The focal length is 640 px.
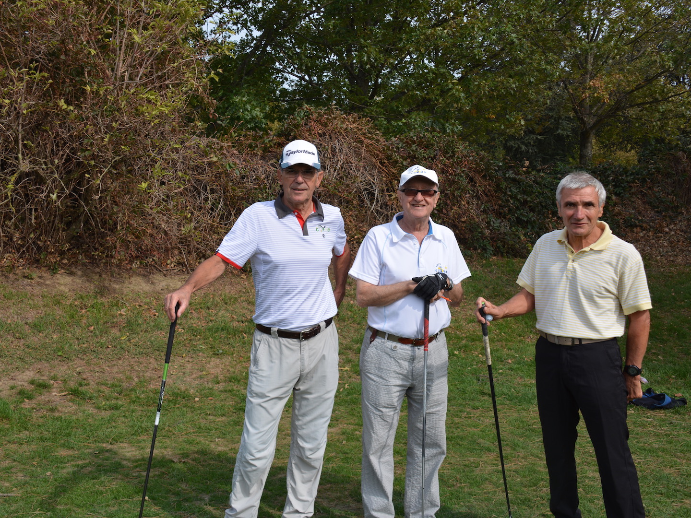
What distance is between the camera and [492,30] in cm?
1288

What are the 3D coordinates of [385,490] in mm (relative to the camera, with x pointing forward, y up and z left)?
(3403, -1224, -209)

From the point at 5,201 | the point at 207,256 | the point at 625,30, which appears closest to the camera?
the point at 5,201

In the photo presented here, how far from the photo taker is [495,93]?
1379 centimetres

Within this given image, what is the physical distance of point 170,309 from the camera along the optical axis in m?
3.15

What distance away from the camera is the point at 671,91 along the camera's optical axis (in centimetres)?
1583

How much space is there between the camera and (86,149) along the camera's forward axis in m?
7.56

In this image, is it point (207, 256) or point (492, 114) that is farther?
point (492, 114)

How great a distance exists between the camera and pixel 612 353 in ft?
10.1

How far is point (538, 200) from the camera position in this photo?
519 inches

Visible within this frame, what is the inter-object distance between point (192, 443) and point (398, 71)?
34.1 feet

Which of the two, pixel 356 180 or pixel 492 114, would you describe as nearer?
pixel 356 180

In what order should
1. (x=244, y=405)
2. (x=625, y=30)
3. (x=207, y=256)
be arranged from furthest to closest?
(x=625, y=30) > (x=207, y=256) > (x=244, y=405)

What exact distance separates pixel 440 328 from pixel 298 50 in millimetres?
12055

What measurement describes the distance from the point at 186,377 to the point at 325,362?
3.71 metres

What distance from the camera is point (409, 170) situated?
11.2 feet

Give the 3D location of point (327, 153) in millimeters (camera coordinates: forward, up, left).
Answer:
(10397, 1701, 291)

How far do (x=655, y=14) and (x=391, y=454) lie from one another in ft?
54.5

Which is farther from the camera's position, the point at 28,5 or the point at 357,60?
the point at 357,60

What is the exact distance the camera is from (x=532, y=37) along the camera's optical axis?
14.5m

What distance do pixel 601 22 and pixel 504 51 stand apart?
14.2ft

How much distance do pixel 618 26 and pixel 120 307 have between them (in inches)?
551

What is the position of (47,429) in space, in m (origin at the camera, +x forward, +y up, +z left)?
(5.26, -1.40, 2.44)
